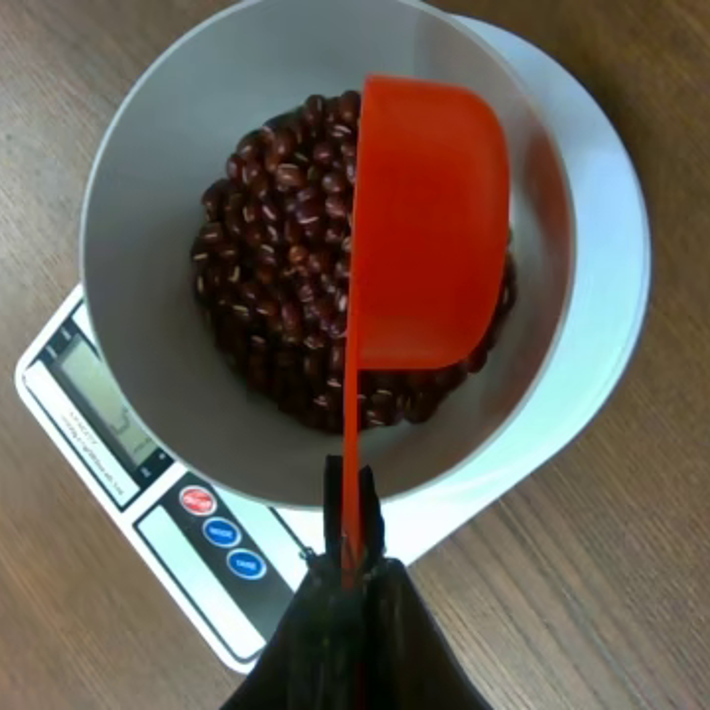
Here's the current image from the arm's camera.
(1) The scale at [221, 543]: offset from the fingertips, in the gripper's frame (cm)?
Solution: 5.4 centimeters left, 8.9 centimeters down, 11.1 centimeters forward
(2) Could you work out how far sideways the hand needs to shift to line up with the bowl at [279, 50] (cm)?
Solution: 2.3 centimeters left
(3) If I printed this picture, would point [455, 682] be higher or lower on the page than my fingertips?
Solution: lower
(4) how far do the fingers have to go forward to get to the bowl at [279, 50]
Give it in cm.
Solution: 10.6 centimeters
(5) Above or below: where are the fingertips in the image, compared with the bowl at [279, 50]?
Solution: below
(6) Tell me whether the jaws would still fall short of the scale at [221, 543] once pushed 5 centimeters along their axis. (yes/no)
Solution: yes
